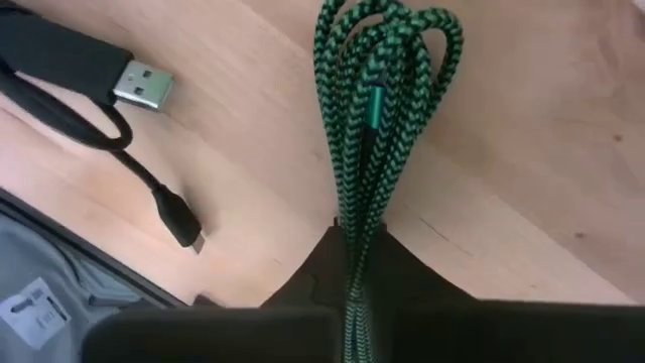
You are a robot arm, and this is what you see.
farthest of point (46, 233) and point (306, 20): Point (46, 233)
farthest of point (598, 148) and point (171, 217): Point (171, 217)
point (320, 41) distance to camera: 75 mm
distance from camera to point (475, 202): 91 mm
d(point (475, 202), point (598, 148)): 30 mm
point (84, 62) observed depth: 89 mm
